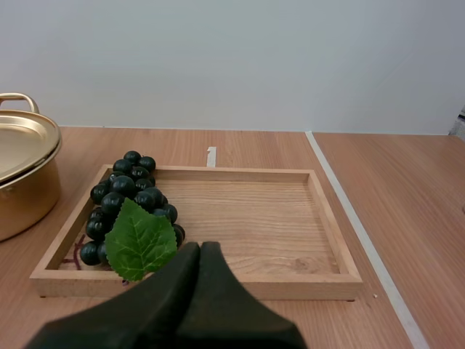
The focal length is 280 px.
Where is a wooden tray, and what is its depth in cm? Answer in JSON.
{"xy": [270, 217], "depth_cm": 30.3}
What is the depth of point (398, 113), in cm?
47.9
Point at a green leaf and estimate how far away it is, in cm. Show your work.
Position in the image: (141, 240)
Opposite edges: (122, 277), (155, 216)
Size in pixels = √((155 - 122)² + (277 - 216)²) = 69 px
True size ≈ 5.0 cm
Distance = focal length · true size / size in pixels = 280 · 5.0 / 69 = 20.3 cm
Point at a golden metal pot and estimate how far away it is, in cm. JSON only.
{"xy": [30, 136], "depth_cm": 30.6}
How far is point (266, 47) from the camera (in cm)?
41.2
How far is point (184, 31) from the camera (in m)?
0.395
